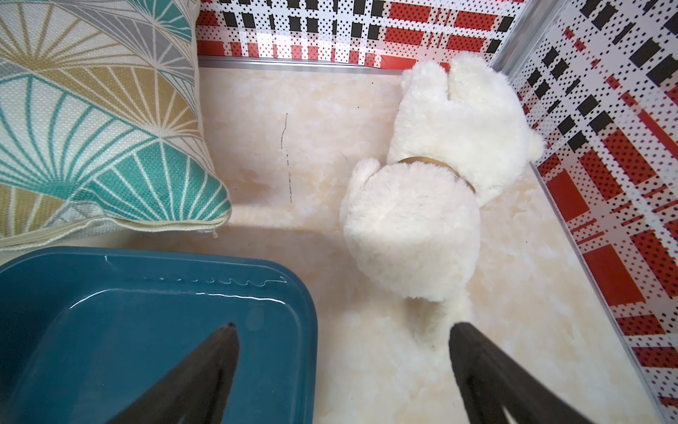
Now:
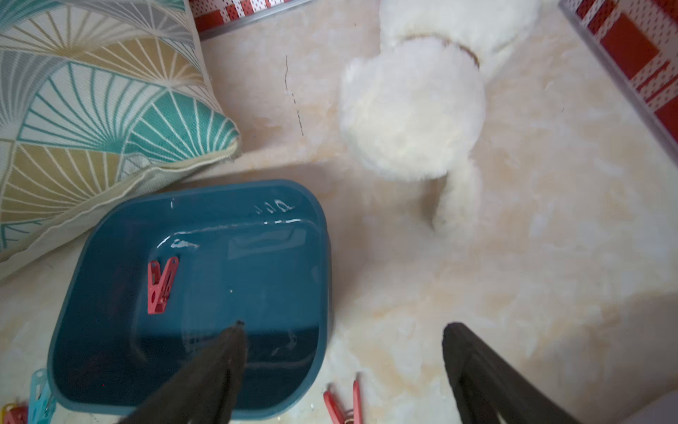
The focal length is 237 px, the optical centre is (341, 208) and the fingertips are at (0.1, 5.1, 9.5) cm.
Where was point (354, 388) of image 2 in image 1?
out of view
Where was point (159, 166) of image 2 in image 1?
[115, 218]
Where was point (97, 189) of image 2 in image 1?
[9, 231]
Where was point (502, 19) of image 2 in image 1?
[499, 167]
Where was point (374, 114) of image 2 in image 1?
[386, 230]
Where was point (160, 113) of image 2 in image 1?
[140, 166]
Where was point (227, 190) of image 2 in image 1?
[194, 260]
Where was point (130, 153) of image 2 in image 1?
[80, 201]
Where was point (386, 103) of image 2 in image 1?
[399, 222]
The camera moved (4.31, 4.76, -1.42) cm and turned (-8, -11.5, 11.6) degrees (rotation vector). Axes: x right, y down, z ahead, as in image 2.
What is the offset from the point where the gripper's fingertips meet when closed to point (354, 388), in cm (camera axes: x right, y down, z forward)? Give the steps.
In image 1: out of view, so can't triangulate
Estimated depth ≈ 20.3 cm
Right of the camera ≈ 1.2 cm
Down from the camera ≈ 14.4 cm
From the fingertips = (right, down, depth) − fingertips = (1.2, 14.4, 20.3) − (0.1, 5.1, 9.5) = (1.1, 9.3, 10.8) cm
Between the fingers? no
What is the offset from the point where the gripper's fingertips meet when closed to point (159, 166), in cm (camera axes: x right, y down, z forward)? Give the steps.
In image 1: (115, 218)
Lens distortion: small
Without the rotation = (115, 218) rotated by (8, 11.5, -11.6) degrees = (195, 220)
Shift in y = 220 − 166 = 54 px
Pixels from centre = 220 − 208 = 12 px
Depth = (focal length × move down − pixels from centre × move ahead) ÷ shift = (237 × 4.76 − 12 × (-1.42)) ÷ 54 = (1128.12 − (-17.04)) ÷ 54 = 1145.16 ÷ 54 = 21.2 cm
Right of the camera ≈ -16.2 cm
Down from the camera ≈ -3.6 cm
From the fingertips = (right, down, depth) − fingertips = (-16.2, -3.6, 21.2) − (0.1, 5.1, 9.5) = (-16.3, -8.7, 11.7) cm
Between the fingers? no
